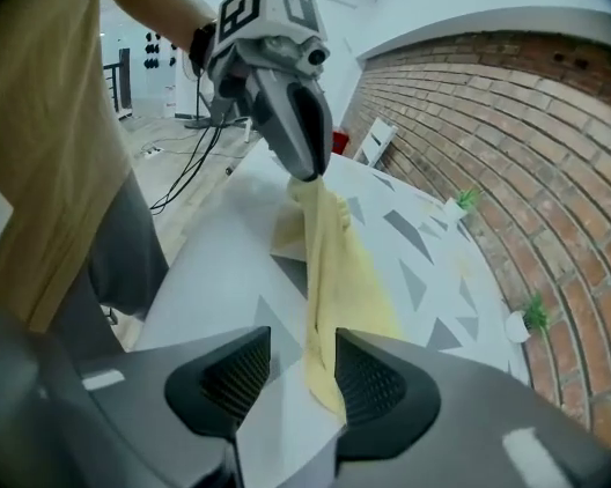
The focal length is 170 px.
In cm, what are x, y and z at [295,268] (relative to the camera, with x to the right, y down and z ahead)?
(-0.9, 2.4, 16.5)

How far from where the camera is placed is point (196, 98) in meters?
1.80

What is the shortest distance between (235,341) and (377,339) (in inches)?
3.08

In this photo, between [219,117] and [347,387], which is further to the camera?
[219,117]

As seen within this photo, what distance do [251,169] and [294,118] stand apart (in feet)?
0.50

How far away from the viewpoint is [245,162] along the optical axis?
265 mm

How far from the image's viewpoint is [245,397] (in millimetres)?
78

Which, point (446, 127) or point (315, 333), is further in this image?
point (446, 127)

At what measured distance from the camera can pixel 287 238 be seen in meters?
0.19

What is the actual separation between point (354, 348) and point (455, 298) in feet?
0.79

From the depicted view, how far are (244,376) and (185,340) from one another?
0.172 ft

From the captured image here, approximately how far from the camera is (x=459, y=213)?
400mm

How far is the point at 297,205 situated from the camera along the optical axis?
228mm

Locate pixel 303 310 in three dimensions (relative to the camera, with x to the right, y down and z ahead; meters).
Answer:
(-0.001, 0.056, 0.140)

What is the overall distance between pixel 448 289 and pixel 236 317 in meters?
0.29

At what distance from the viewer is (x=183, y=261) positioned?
13.3 centimetres

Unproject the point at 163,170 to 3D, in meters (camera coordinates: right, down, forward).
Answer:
(-1.251, -0.652, 1.212)

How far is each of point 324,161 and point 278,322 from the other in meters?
0.14

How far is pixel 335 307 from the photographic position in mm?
149

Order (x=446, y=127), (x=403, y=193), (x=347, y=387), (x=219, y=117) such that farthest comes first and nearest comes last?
(x=446, y=127), (x=403, y=193), (x=219, y=117), (x=347, y=387)

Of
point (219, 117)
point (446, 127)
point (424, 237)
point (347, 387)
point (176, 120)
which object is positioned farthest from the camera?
point (176, 120)

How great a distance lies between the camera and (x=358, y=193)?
31.0cm
